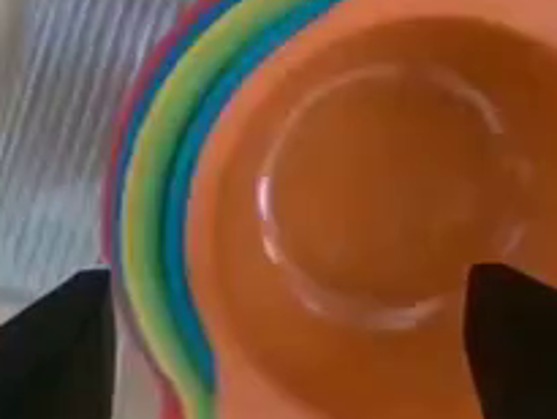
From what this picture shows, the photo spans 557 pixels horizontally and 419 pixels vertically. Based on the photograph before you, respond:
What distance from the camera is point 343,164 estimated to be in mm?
132

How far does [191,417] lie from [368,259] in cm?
3.6

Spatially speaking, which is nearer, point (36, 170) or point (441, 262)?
point (441, 262)

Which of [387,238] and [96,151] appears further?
[96,151]

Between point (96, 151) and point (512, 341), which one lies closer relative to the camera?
point (512, 341)

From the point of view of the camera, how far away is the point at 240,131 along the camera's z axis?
4.57 inches

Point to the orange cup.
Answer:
[389,199]

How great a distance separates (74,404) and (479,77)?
2.92 inches

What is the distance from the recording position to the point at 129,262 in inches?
4.62

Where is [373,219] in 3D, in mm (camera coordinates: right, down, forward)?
(14, 1, 136)

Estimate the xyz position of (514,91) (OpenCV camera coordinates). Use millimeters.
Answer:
(33, -17, 127)

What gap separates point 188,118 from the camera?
11.4 cm

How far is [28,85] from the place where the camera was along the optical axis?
0.179 meters

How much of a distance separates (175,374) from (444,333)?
4.2 centimetres

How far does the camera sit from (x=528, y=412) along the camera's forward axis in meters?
0.092

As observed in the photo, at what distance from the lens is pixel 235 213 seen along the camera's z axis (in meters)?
0.124

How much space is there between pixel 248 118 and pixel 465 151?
0.037m

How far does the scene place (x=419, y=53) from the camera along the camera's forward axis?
0.123m
